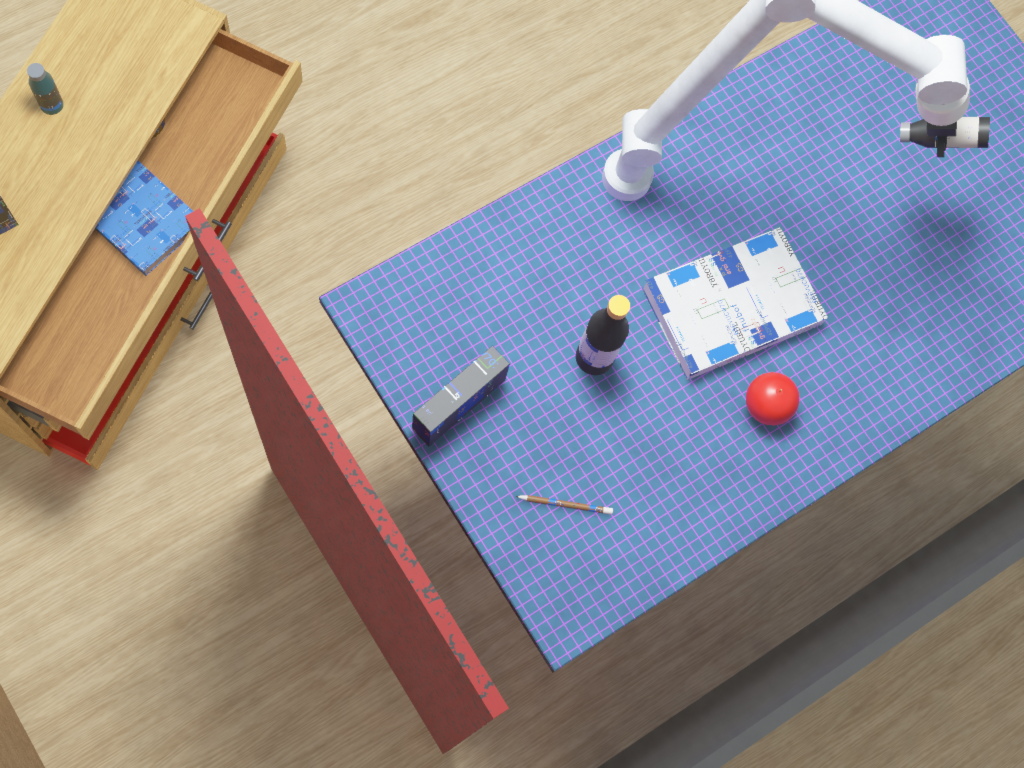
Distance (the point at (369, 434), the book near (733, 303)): 3 feet
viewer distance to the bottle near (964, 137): 6 feet
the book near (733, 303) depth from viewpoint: 7 feet
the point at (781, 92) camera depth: 7 feet
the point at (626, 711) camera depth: 9 feet
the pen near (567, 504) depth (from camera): 7 feet
